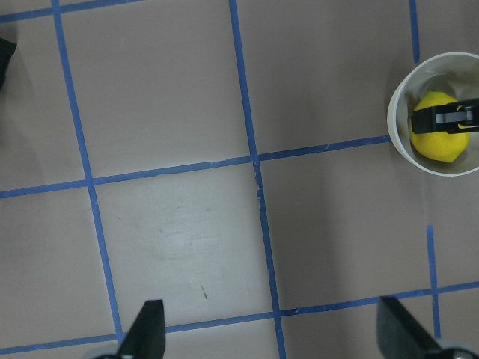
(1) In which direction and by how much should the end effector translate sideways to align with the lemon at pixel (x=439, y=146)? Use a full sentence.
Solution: Seen from the wrist camera, the lemon at pixel (x=439, y=146) is offset from the fingertips by 23.4 centimeters right.
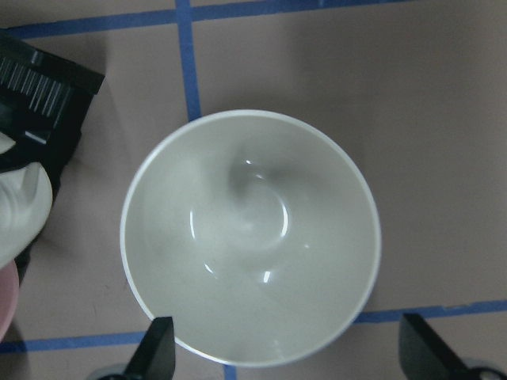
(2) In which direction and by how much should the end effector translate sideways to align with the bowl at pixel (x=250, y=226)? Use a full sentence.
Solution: Seen from the wrist camera, the bowl at pixel (x=250, y=226) is offset from the fingertips by 1.7 centimeters left.
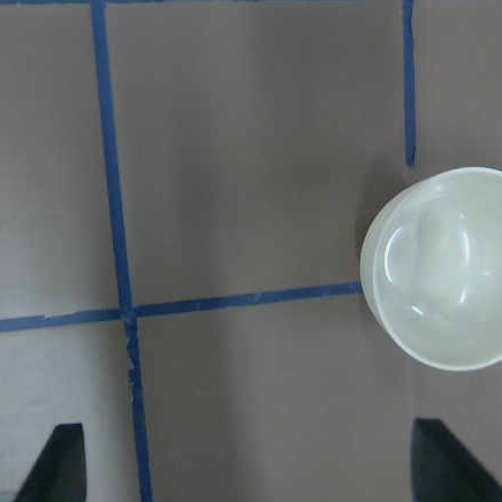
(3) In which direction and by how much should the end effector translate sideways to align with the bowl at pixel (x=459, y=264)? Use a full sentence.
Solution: Seen from the wrist camera, the bowl at pixel (x=459, y=264) is offset from the fingertips by 20.1 centimeters right.
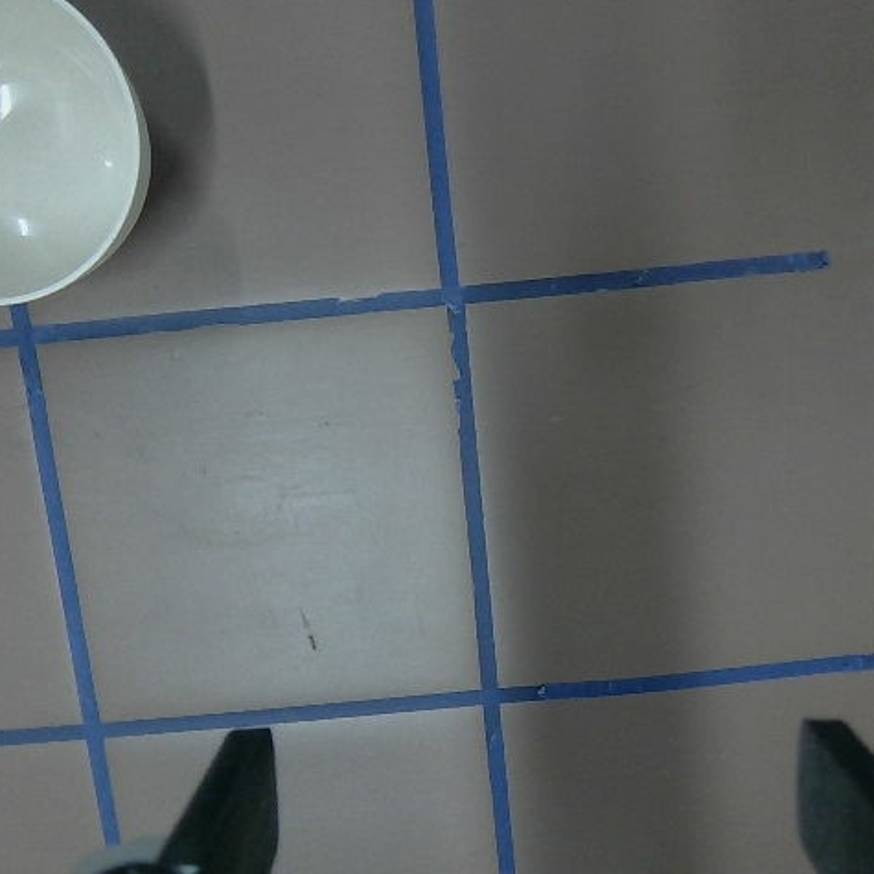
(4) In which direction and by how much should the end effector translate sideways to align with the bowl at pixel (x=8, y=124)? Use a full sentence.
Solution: Seen from the wrist camera, the bowl at pixel (x=8, y=124) is offset from the fingertips by 25.6 centimeters left.
